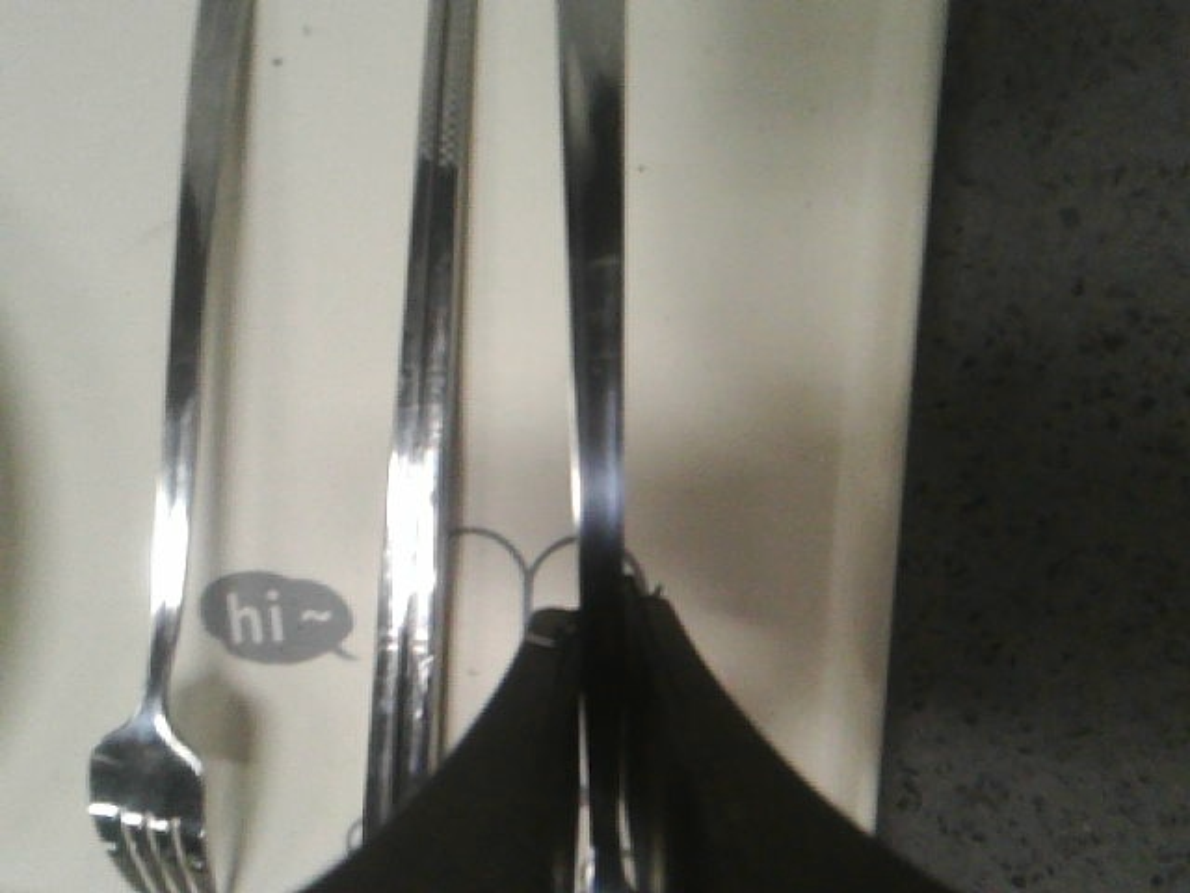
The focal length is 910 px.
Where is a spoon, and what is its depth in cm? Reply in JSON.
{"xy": [597, 335], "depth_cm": 10.6}
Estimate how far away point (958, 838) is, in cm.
16.2
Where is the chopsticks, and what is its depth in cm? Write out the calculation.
Position in the image: (424, 428)
Opposite edges: (395, 419), (460, 424)
Size in pixels = sqrt((460 - 395)^2 + (424 - 419)^2) = 65 px
True size ≈ 1.2 cm
Depth = focal length * true size / size in pixels = 910 * 1.2 / 65 = 16.8 cm
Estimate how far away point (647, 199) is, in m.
0.159
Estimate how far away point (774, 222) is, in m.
0.155
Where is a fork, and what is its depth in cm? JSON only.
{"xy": [181, 464], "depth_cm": 17.9}
